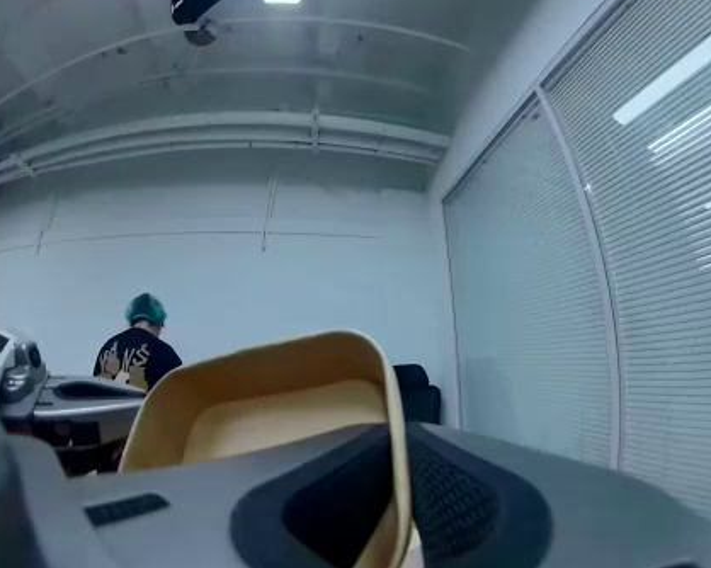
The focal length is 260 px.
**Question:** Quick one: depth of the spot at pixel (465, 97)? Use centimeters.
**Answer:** 150.4 centimeters

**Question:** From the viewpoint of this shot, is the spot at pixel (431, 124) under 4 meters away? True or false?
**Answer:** true

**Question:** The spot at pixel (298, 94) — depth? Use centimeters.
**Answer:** 211.7 centimeters

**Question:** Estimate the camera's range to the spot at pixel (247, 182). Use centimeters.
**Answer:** 206.7 centimeters

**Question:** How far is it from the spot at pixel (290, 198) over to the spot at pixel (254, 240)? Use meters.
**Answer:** 0.457 meters

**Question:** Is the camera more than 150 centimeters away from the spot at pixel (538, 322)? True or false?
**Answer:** false

